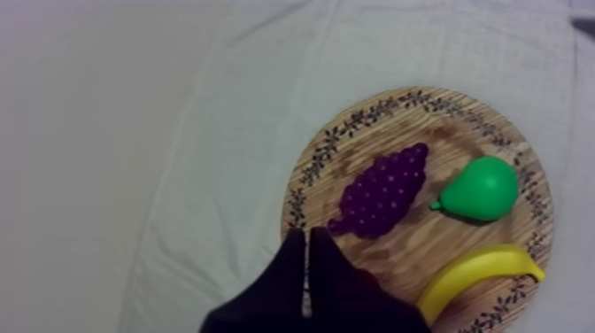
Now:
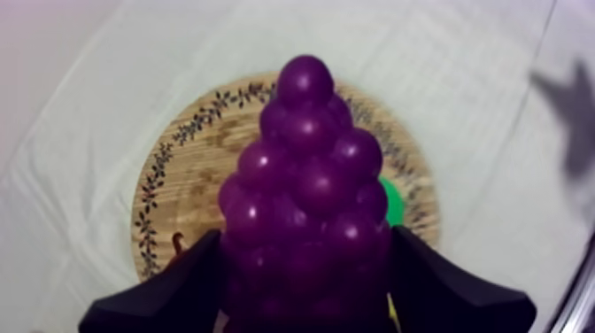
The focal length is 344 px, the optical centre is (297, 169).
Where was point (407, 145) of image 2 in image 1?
[499, 120]
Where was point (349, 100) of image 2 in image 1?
[439, 99]
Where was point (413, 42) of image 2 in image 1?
[468, 29]
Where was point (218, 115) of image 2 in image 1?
[334, 150]
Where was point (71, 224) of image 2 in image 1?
[223, 287]
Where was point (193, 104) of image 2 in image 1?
[308, 148]
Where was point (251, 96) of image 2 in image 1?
[357, 124]
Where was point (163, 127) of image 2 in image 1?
[287, 176]
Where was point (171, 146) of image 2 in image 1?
[301, 190]
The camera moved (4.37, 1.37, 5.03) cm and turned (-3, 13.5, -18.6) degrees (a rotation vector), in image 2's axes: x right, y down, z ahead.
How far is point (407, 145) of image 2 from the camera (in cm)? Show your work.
In image 1: (499, 120)
Lens distortion: too large to triangulate
Depth by eye ≈ 33.8 cm
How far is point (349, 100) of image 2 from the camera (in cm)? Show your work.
In image 1: (439, 99)
Lens distortion: too large to triangulate
Depth by eye ≈ 35.5 cm
